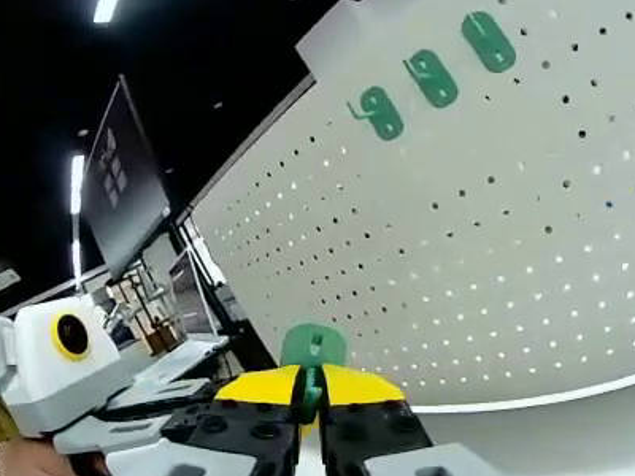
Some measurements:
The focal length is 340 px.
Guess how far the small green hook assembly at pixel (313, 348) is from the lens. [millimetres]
127 millimetres

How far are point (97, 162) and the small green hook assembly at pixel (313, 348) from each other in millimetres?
959 millimetres

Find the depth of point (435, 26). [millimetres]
194 millimetres

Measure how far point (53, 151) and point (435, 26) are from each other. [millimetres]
3358 millimetres

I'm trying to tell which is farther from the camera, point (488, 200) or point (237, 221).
point (237, 221)

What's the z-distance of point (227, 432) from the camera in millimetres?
64 millimetres

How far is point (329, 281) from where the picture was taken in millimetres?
367 millimetres

